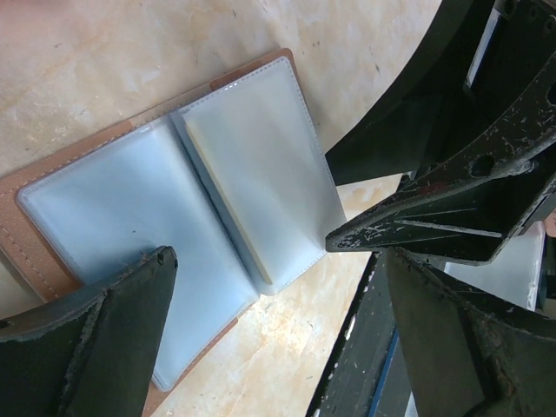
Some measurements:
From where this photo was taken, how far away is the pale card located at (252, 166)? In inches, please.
The depth is 6.7 in.
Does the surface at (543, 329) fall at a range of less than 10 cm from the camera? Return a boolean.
true
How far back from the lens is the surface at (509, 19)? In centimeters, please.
The depth is 14.8 cm.
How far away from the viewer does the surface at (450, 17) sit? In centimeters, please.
It's about 16.1 cm away.
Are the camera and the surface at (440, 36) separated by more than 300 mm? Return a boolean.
false
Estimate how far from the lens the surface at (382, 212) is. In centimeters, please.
It's roughly 16.5 cm from the lens.
